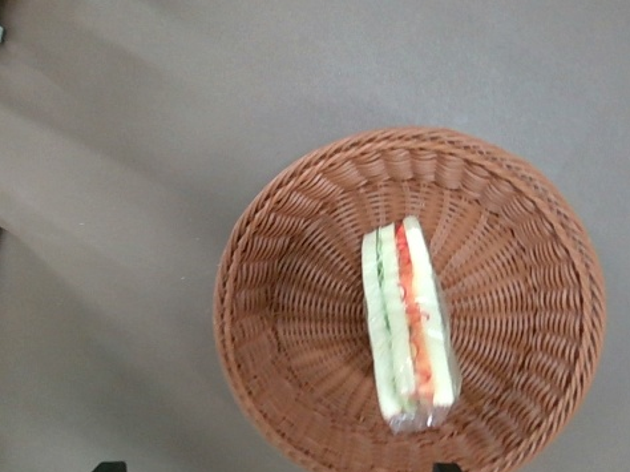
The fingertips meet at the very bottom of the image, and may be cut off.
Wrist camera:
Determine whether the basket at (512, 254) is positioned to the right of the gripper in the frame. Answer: yes
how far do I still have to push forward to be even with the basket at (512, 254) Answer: 256 mm
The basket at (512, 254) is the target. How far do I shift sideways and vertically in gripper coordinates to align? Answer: right: 164 mm; up: 50 mm
